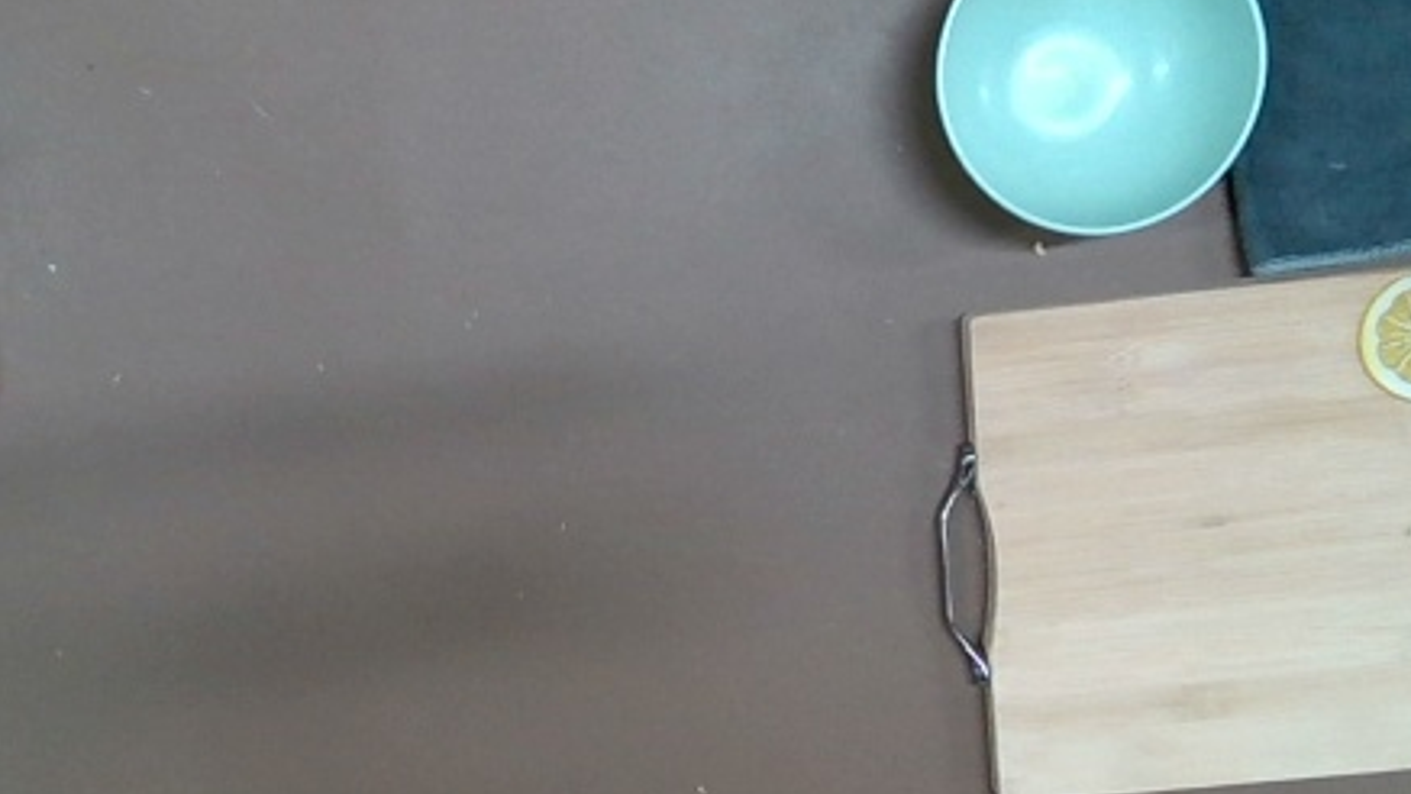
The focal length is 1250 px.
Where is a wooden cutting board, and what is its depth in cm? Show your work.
Pixel: (1254, 547)
Endpoints: (1294, 281), (1337, 773)
Size in pixels = √((1337 − 1294)² + (773 − 281)²) = 494 px
Physical size ≈ 23.6 cm
Distance = focal length × physical size / size in pixels = 1250 × 23.6 / 494 = 59.7 cm
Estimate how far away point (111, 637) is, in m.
0.612
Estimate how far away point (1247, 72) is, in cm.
50.9
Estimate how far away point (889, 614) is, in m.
0.595
